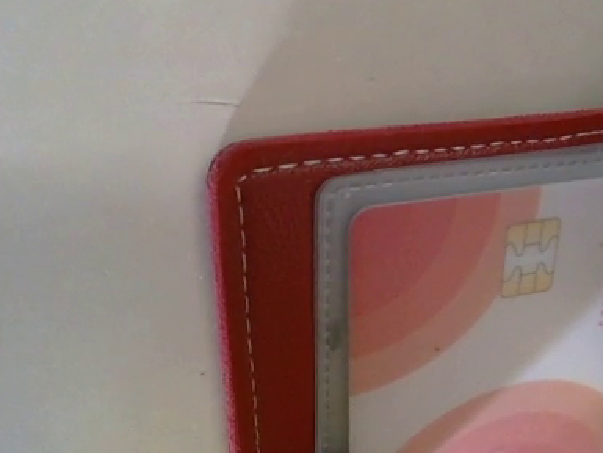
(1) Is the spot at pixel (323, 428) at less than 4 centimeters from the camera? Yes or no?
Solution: no
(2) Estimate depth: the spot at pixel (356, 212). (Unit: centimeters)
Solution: Around 7.6 centimeters.
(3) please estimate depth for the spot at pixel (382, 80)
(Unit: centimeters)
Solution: Its depth is about 7.7 centimeters.
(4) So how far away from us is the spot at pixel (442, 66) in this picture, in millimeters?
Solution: It's roughly 81 millimeters from the lens.
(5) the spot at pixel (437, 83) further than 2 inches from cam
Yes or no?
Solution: yes
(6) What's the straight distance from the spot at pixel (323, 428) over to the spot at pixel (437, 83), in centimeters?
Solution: Close to 5.0 centimeters.
